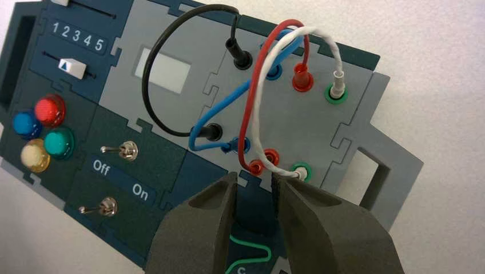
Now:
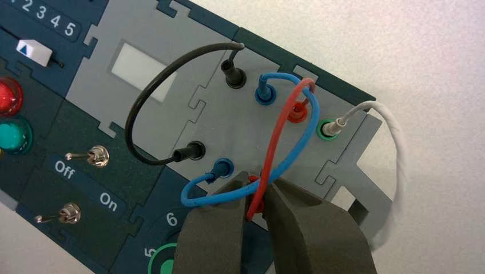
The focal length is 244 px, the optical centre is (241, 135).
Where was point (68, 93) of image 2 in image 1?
[100, 99]
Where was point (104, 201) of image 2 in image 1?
[137, 192]
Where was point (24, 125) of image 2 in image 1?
[67, 133]
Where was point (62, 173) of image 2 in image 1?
[99, 171]
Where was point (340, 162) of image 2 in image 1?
[353, 123]
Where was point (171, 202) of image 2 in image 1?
[195, 186]
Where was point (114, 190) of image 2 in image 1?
[144, 181]
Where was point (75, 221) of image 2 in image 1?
[112, 213]
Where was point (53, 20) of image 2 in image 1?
[85, 40]
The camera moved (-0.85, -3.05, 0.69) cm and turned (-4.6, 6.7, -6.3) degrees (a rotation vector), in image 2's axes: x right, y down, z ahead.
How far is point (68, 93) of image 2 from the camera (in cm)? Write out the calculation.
Same point in image 1: (100, 99)
Lens distortion: small
With the camera's turn undone = (100, 99) rotated by (4.6, -6.7, 6.3) degrees = (62, 56)
Disparity in y = 56 - 93 = -37 px
Pixels from centre = 56 - 135 = -79 px
Depth = (focal length * move down - pixels from centre * move ahead) / disparity = (244 * (-3.05) - (-79) * 0.69) / (-37) = (-744.2 - (-54.51)) / (-37) = -689.69 / (-37) = 18.6 cm
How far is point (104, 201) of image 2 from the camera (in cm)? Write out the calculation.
Same point in image 1: (137, 192)
Lens distortion: small
With the camera's turn undone = (137, 192) rotated by (4.6, -6.7, 6.3) degrees = (98, 161)
Disparity in y = 161 - 201 = -40 px
Pixels from centre = 161 - 135 = 26 px
Depth = (focal length * move down - pixels from centre * move ahead) / disparity = (244 * (-3.05) - 26 * 0.69) / (-40) = (-744.2 - 17.94) / (-40) = -762.14 / (-40) = 19.1 cm
